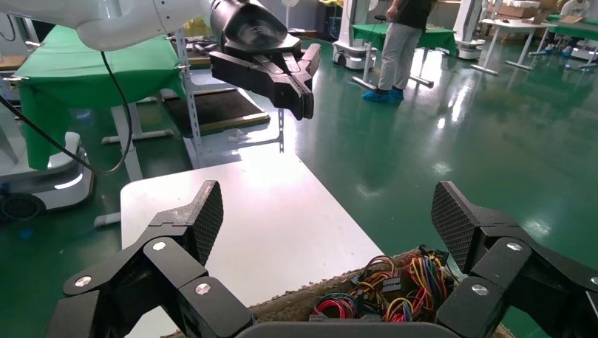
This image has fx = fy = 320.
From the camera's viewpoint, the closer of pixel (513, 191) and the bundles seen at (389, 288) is the bundles seen at (389, 288).
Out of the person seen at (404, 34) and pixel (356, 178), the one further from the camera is the person seen at (404, 34).
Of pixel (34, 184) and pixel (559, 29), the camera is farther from pixel (559, 29).
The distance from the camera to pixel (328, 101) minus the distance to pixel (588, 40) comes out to -1.60 m.
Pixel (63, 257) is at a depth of 1.47 m.
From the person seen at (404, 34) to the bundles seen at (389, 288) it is 2.96 m.
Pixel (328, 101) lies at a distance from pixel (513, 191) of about 1.82 m.
